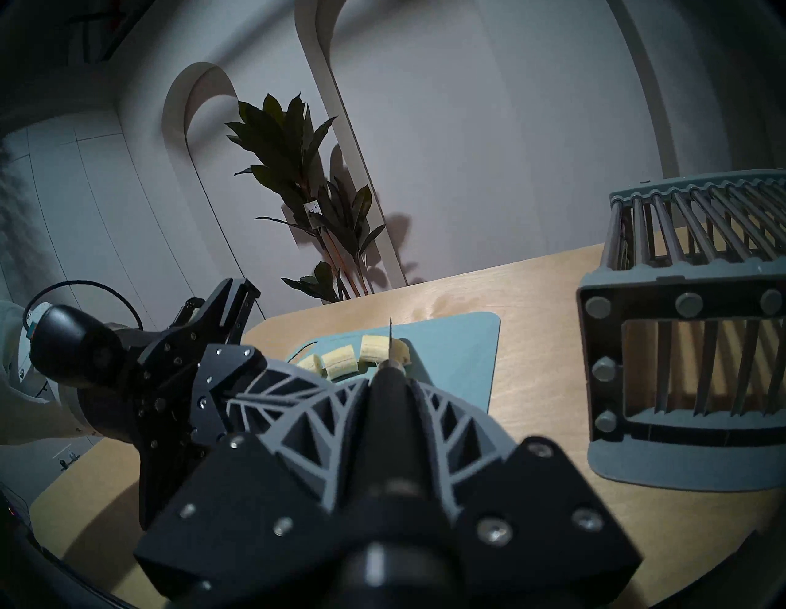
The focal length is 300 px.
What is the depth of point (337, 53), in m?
1.386
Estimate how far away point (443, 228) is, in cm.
159.5
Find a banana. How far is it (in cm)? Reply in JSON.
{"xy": [339, 362], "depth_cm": 28.1}
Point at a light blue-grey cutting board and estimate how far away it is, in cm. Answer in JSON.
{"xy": [451, 350], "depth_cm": 27.9}
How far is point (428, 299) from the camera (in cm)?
42.3
